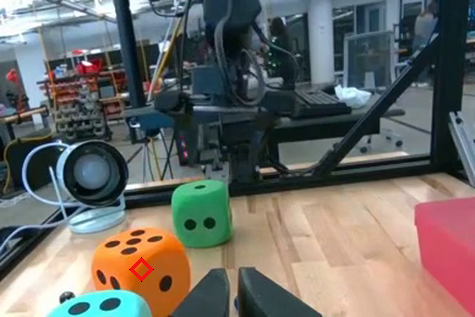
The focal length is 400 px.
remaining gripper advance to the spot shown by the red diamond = 247 millimetres
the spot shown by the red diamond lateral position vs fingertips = 65 millimetres to the left
